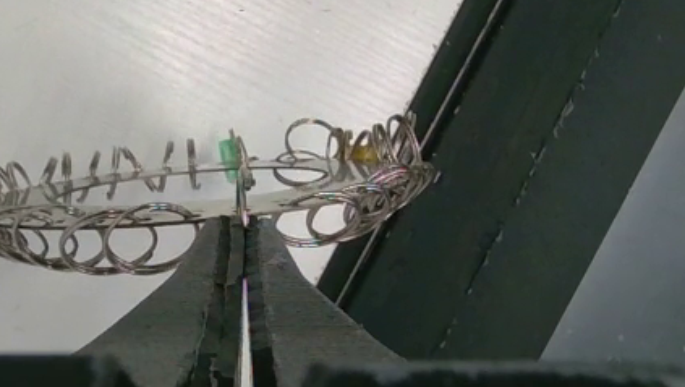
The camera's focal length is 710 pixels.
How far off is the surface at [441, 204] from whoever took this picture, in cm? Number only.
43.4
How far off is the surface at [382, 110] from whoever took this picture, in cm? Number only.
41.2
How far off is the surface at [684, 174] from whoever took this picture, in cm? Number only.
48.1
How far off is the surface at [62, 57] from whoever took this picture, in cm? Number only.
35.6
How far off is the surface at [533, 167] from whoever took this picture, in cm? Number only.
44.9
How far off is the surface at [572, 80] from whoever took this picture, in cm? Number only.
45.0
